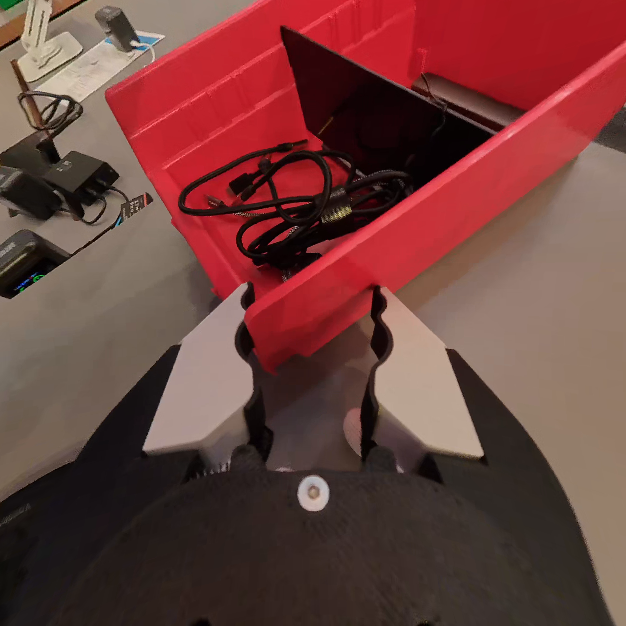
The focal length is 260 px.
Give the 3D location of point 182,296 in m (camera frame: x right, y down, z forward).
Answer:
(-0.112, -0.014, 0.225)

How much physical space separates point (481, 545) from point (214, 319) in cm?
9.6

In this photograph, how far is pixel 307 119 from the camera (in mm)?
239

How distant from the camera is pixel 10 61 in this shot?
2.566 feet

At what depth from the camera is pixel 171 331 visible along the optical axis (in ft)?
0.699

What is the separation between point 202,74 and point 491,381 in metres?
0.286

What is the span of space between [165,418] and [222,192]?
0.762ft

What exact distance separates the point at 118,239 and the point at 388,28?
32.5cm

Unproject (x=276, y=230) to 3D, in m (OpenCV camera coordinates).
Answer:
(-0.025, -0.057, 0.181)

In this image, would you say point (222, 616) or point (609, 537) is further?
point (609, 537)

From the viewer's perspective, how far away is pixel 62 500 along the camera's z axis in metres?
0.051

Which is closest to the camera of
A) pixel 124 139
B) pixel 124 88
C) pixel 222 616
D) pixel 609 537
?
pixel 222 616

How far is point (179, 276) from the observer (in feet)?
0.772

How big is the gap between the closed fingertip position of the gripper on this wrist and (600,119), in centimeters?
19.7

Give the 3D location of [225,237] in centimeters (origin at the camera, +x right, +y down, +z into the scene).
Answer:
(-7.6, -6.5, 22.8)

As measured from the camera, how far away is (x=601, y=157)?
7.78 inches

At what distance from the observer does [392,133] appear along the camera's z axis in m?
0.168

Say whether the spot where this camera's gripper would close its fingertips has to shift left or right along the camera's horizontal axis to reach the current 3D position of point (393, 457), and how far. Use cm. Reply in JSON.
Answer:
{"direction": "right", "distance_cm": 1.8}

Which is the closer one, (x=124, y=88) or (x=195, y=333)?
(x=195, y=333)

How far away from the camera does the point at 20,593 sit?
0.142 m

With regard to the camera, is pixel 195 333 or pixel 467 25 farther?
pixel 467 25

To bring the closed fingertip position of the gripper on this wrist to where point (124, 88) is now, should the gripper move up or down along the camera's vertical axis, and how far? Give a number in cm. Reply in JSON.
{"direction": "up", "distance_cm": 13.4}

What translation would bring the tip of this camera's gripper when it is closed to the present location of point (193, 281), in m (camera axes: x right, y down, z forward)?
(-0.105, -0.013, 0.078)

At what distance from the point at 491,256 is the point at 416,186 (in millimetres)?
72

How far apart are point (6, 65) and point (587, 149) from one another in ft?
4.603

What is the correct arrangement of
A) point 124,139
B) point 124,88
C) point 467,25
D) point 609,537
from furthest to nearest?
point 124,139 > point 467,25 > point 124,88 > point 609,537

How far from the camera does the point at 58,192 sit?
0.428 metres
